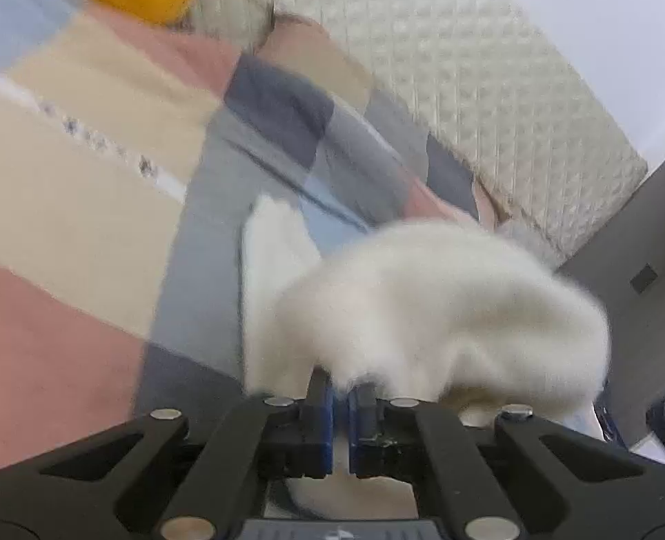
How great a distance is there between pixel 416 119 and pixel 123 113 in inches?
27.83

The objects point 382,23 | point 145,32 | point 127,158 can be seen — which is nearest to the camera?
point 127,158

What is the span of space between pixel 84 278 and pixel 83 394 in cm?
9.7

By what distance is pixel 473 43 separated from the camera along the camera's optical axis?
103.5cm

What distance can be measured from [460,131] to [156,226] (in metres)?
0.86

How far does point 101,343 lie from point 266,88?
1.750 ft

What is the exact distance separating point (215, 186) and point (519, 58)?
33.12 inches

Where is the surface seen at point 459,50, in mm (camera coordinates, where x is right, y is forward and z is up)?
(274, 1041, 477)

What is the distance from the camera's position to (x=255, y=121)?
0.71m

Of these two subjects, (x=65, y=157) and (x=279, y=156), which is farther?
(x=279, y=156)

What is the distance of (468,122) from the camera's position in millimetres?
1124

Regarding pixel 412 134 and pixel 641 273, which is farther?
pixel 641 273

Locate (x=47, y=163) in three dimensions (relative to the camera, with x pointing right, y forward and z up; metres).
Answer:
(-0.245, 0.393, 0.090)

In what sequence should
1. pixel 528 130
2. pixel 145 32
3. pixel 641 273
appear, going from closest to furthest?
pixel 145 32, pixel 528 130, pixel 641 273

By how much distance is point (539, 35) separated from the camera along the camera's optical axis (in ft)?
3.41

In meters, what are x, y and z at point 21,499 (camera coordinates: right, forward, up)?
(-0.047, 0.063, -0.035)

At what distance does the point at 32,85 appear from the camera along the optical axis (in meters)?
0.45

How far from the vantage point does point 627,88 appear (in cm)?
120.3

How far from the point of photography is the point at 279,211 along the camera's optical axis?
608 mm

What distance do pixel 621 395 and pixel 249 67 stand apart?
4.694 feet

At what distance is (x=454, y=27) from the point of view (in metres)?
1.01

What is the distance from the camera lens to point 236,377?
1.252 feet
